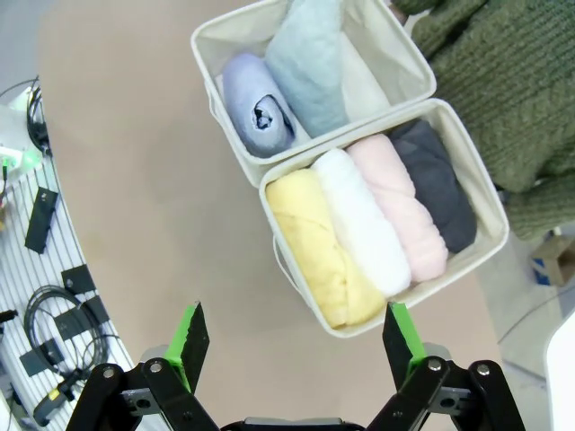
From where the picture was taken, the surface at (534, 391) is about 56.5 in away.
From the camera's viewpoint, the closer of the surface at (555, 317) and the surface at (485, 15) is the surface at (485, 15).
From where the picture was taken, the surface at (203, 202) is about 19.5 in away.
